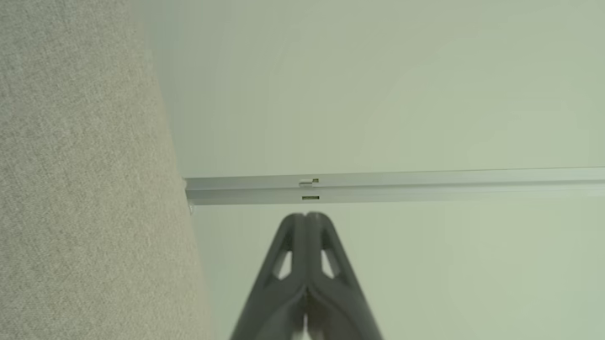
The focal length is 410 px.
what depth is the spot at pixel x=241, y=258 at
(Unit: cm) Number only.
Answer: 82.7
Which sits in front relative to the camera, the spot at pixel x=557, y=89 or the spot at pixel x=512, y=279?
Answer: spot at pixel x=557, y=89
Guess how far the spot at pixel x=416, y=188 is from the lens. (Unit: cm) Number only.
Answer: 71.7
